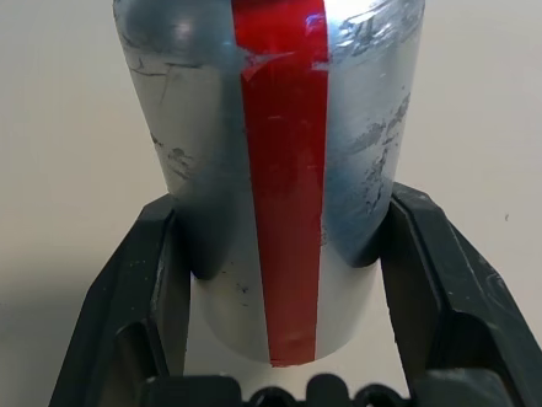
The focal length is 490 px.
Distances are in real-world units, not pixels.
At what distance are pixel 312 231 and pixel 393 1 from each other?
43mm

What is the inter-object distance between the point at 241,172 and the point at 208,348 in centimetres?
10.0

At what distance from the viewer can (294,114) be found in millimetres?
73

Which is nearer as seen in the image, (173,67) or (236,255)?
(173,67)

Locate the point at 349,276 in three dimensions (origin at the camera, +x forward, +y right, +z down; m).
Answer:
(0.108, 0.017, 0.016)

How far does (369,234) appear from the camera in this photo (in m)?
0.103

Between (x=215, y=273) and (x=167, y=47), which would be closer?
(x=167, y=47)

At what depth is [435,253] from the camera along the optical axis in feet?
0.292

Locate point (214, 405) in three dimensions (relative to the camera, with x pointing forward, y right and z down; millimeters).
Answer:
(62, -7, 25)

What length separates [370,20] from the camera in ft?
0.224

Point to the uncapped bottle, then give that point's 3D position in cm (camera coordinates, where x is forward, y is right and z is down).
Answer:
[273,119], at (7.4, 0.0, -1.3)

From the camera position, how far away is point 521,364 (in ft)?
0.232

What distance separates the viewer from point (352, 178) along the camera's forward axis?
0.087m

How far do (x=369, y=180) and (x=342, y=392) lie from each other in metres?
0.041

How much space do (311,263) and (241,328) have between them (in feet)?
0.098

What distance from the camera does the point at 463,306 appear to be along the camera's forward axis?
78 millimetres

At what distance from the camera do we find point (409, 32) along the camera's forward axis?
0.076 meters
